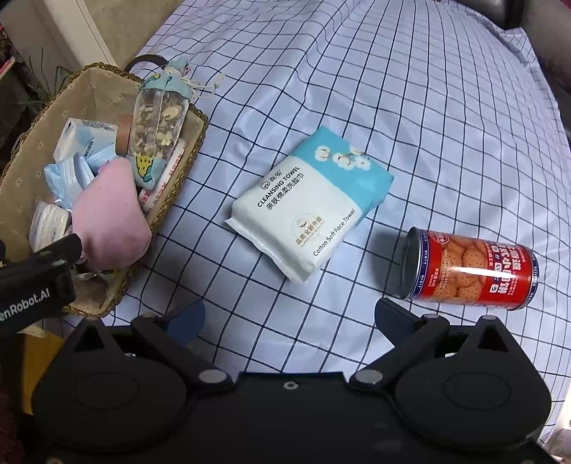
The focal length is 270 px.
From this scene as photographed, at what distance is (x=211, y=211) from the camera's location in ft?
0.978

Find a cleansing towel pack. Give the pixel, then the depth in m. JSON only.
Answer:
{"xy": [307, 207], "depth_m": 0.245}

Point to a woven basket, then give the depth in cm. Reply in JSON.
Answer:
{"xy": [188, 152], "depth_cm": 23.6}

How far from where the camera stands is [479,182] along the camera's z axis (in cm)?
29.7

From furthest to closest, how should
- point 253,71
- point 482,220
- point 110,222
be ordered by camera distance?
point 253,71, point 482,220, point 110,222

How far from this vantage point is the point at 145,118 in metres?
0.193

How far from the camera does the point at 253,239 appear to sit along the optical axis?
0.257 m

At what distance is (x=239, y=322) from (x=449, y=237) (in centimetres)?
22.7

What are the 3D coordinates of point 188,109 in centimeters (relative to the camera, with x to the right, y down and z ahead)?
(-10.8, -13.2, 23.9)

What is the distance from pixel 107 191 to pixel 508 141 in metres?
0.525

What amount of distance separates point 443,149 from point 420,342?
1.094 ft

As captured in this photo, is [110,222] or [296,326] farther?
[296,326]

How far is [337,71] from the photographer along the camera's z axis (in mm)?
343

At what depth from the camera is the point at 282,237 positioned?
239mm

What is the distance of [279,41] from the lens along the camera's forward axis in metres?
0.331

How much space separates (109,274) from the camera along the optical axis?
7.86 inches

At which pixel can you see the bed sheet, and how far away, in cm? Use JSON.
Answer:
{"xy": [393, 89], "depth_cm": 33.4}

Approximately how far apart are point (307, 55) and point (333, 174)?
8.38 inches

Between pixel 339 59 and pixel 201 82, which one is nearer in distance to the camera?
pixel 201 82

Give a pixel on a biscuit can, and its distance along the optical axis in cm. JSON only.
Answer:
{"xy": [471, 270], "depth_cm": 20.6}

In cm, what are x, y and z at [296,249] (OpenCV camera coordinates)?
(0.3, 1.2, 23.6)
